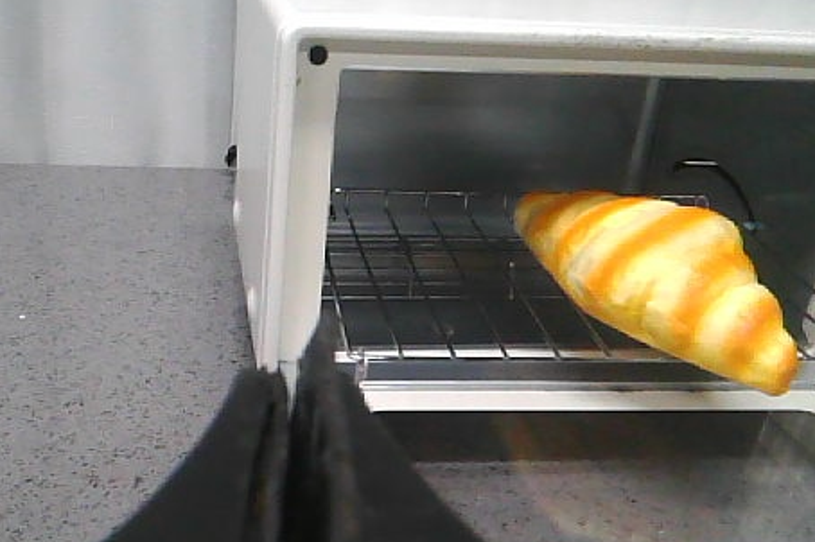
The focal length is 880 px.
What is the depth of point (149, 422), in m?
0.44
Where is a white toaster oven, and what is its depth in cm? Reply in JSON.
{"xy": [690, 507], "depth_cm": 40.4}
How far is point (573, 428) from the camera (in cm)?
45.5
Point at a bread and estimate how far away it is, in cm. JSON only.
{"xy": [657, 268], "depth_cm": 38.0}
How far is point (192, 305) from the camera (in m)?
0.55
